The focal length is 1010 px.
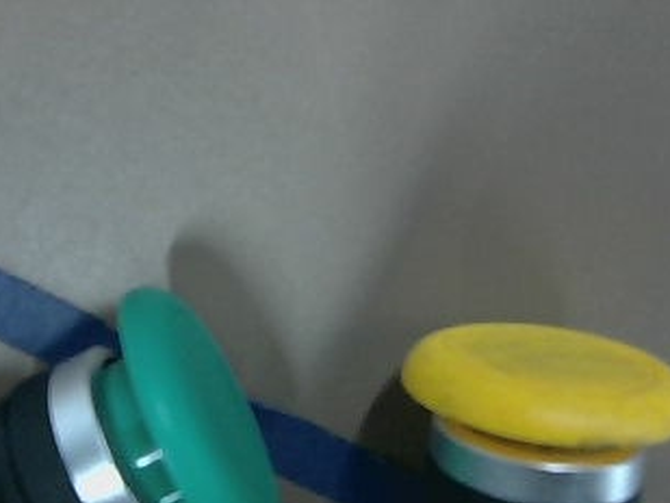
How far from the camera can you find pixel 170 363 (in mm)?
136

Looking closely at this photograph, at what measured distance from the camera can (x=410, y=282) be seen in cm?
17.1

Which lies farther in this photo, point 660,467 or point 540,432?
point 660,467

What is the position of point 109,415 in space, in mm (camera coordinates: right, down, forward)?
(-31, 22, 136)

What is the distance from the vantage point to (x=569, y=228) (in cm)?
17.1

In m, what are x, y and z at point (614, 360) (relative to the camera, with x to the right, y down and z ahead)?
(0.042, 0.017, 0.152)

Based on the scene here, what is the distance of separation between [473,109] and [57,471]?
8.7 centimetres

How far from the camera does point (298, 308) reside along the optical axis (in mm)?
171

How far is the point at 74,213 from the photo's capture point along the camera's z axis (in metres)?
0.167

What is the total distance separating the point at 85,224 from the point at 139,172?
0.012 metres

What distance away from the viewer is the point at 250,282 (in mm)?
170

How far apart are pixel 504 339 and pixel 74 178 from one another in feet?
0.245

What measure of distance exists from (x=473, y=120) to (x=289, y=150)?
0.103 ft

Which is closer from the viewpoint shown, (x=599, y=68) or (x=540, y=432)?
(x=540, y=432)

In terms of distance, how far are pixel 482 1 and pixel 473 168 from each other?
2.8 cm

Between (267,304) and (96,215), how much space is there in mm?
32

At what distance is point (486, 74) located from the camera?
0.168 metres

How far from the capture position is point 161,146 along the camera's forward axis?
0.546 ft

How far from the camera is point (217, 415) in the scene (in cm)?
13.9

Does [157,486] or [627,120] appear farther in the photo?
[627,120]

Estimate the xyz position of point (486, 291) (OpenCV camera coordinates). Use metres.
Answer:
(0.026, 0.007, 0.172)
